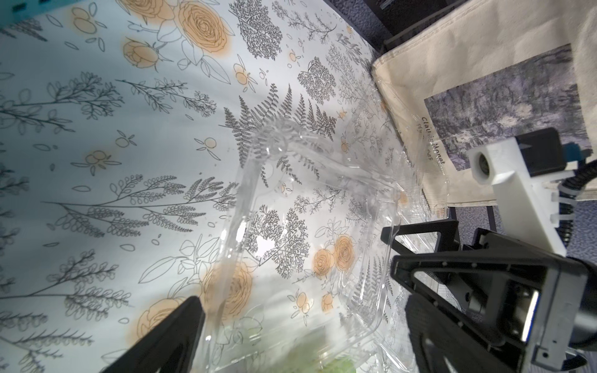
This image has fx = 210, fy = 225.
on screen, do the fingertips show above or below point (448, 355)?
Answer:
Above.
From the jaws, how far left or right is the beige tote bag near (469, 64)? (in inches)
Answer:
Right by 9.7 in.
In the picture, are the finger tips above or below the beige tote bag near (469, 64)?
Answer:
Below.
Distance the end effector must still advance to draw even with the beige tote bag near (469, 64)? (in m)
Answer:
Approximately 0.286 m.
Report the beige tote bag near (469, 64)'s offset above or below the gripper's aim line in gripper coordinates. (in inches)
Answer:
Up by 3.8 in.
